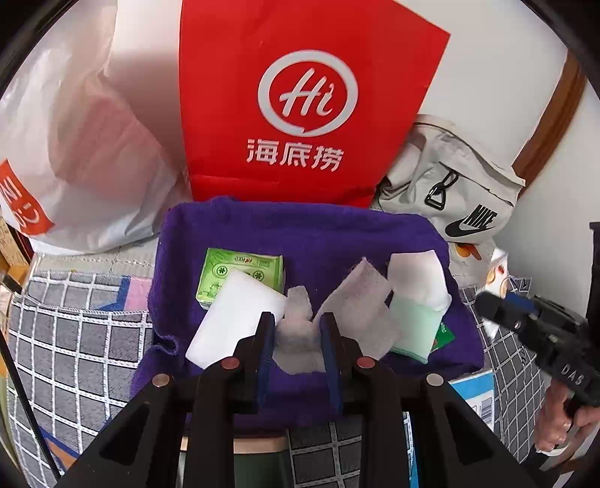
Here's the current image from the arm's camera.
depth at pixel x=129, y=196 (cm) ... 17.2
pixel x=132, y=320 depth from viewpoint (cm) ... 17.5
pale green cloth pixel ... x=416, y=323
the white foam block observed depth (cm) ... 15.5
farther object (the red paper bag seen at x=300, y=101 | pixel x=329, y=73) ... red paper bag seen at x=300, y=101
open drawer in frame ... No
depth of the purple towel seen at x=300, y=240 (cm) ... 26.1
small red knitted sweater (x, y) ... Small red knitted sweater not visible
